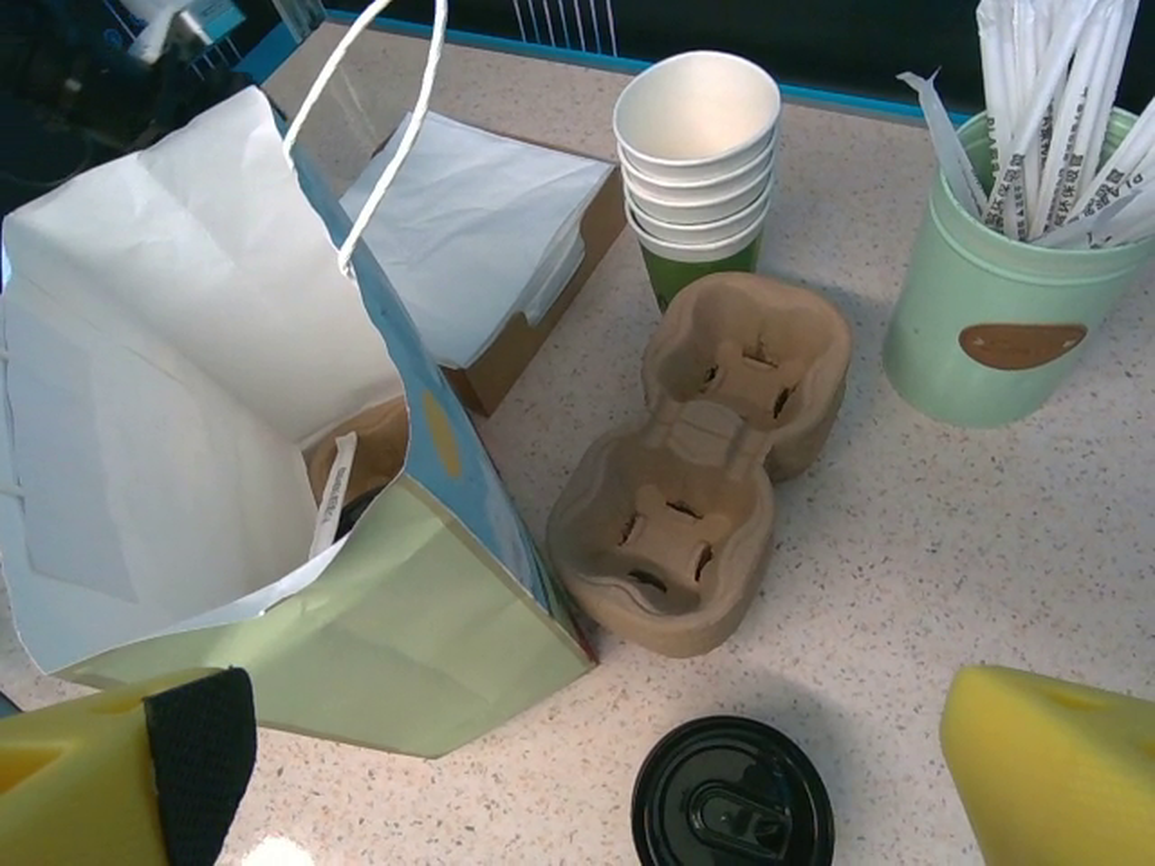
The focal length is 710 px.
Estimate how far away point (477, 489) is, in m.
0.249
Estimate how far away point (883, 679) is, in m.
0.383
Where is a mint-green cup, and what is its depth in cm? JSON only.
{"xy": [997, 314], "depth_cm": 35.6}
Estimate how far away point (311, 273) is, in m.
0.363
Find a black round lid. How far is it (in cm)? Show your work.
Position in the image: (728, 794)
Opposite edges: (634, 791), (825, 791)
Size in pixels = 825 - 634 = 191 px
Actual size ~ 8.8 cm
Depth = focal length * actual size / size in pixels = 710 * 8.8 / 191 = 32.7 cm
